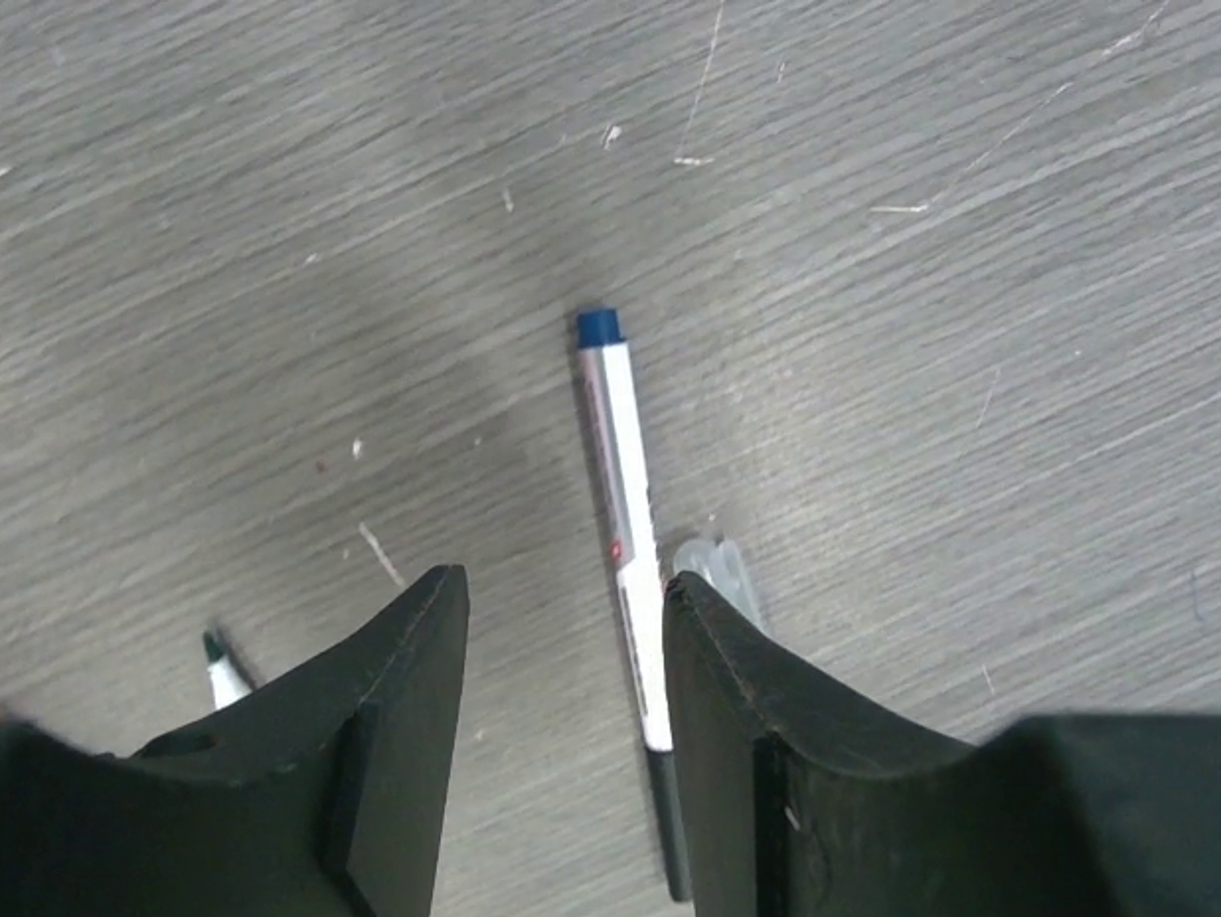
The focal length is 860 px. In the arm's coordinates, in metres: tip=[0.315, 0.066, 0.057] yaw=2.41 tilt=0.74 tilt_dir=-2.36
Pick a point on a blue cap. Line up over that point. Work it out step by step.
Blue cap: at (595, 325)
Where the gripper would land: (552, 538)
Error right in the image: about 0.009 m
Error up in the image: about 0.047 m
Image right, in the arm's axes = (cos(yaw), sin(yaw)) = (cos(2.41), sin(2.41)) = (-0.744, 0.668)
Image up, in the arm's axes = (-sin(yaw), cos(yaw)) = (-0.668, -0.744)
Move = error right * image right + error up * image up = 0.009 * (-0.744, 0.668) + 0.047 * (-0.668, -0.744) = (-0.038, -0.029) m
Target = tip + move = (0.315, 0.066) + (-0.038, -0.029) = (0.277, 0.037) m
Distance to move = sqrt((-0.038)^2 + (-0.029)^2) = 0.048 m
Lined up before the move (within 0.02 m)? 0.048 >= 0.02, so no
